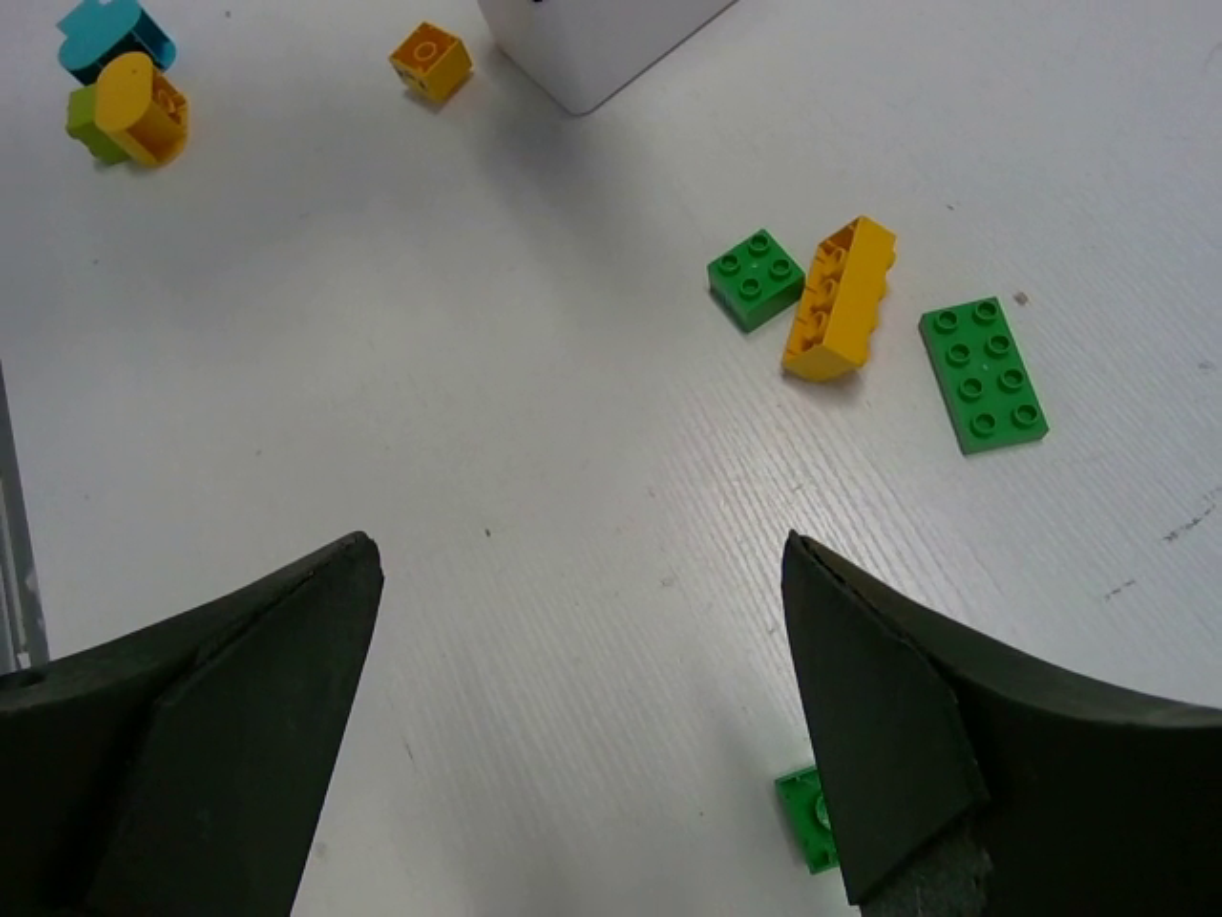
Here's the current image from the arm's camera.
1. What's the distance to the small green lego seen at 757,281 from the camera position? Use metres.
Its depth is about 0.328 m.
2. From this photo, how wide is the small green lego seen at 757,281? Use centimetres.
Somewhere near 3.5 cm.
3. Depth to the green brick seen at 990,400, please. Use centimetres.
About 30.2 cm from the camera.
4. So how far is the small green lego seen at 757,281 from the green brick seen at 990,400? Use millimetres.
Best guess: 108 mm.
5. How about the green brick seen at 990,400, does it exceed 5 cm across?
no
